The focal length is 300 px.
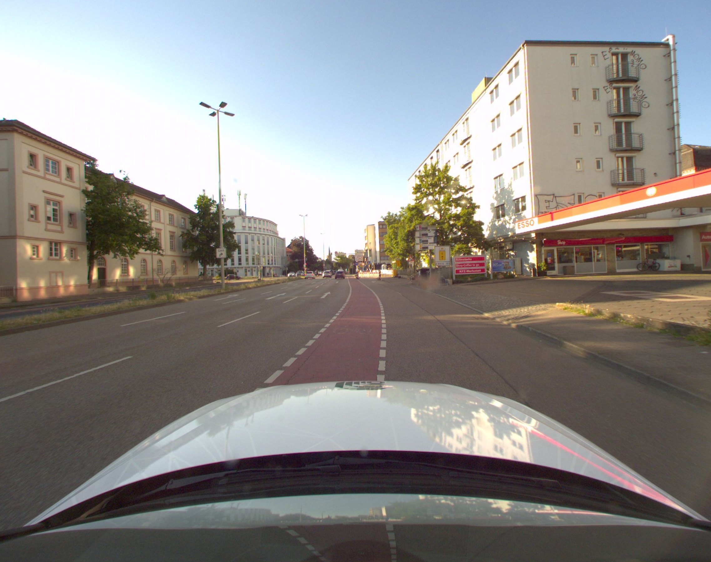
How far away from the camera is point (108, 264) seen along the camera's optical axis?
36.0m

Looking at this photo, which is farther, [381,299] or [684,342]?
[381,299]

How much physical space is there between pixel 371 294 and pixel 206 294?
35.3 ft

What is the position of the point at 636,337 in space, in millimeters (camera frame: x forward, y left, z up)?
(5740, -5261, -1026)

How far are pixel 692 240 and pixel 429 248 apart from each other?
19.9 metres

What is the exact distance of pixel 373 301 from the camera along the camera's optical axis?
14473mm

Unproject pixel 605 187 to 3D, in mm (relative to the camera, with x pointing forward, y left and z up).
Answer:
(23820, -19913, 7363)

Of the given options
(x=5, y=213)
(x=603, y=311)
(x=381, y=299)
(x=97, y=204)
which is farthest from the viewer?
(x=97, y=204)

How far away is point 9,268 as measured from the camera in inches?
879

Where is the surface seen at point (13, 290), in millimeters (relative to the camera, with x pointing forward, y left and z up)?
(22335, 25056, -642)

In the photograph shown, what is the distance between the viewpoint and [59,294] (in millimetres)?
25537

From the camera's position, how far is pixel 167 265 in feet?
156

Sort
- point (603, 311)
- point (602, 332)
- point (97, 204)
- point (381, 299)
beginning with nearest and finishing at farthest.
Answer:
point (602, 332), point (603, 311), point (381, 299), point (97, 204)

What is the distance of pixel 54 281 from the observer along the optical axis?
25.2m

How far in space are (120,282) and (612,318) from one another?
46.7 meters

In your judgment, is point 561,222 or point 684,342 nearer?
point 684,342

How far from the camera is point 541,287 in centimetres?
1649

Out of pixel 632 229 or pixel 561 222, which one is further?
pixel 632 229

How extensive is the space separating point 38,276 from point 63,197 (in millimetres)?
7139

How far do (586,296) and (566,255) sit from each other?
1981cm

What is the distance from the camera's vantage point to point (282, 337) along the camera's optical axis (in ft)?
23.3

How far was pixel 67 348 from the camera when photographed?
646cm

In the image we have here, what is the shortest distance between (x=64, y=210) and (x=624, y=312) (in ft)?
123
